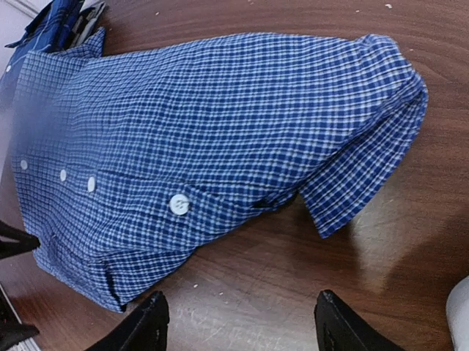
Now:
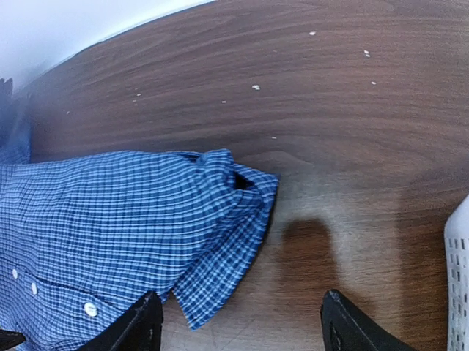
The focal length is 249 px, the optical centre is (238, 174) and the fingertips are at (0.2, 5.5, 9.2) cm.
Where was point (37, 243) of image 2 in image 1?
[108, 129]
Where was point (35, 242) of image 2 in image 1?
[105, 129]
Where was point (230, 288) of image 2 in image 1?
[378, 184]
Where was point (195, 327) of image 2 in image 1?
[328, 232]
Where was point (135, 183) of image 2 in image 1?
[266, 61]
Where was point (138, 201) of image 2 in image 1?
[269, 78]
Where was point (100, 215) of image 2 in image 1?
[210, 92]
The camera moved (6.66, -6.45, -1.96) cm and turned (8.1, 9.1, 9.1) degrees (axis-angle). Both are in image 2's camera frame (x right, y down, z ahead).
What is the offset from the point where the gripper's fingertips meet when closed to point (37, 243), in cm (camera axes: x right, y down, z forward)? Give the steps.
In image 1: (108, 129)
Lens distortion: too large to triangulate
Estimated depth: about 19.3 cm
Right of the camera: about -20.9 cm
Down from the camera: about 7.2 cm
From the fingertips = (right, down, depth) - fingertips = (-20.9, 7.2, 19.3) - (0.2, 5.5, 9.2) = (-21.1, 1.7, 10.1) cm
Between the fingers? no
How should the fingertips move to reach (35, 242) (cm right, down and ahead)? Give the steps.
In image 1: (105, 129)
Lens distortion: too large to triangulate
Estimated depth: about 19.5 cm
Right of the camera: about -21.4 cm
Down from the camera: about 7.2 cm
From the fingertips = (right, down, depth) - fingertips = (-21.4, 7.2, 19.5) - (0.2, 5.5, 9.2) = (-21.6, 1.7, 10.3) cm
Between the fingers? no
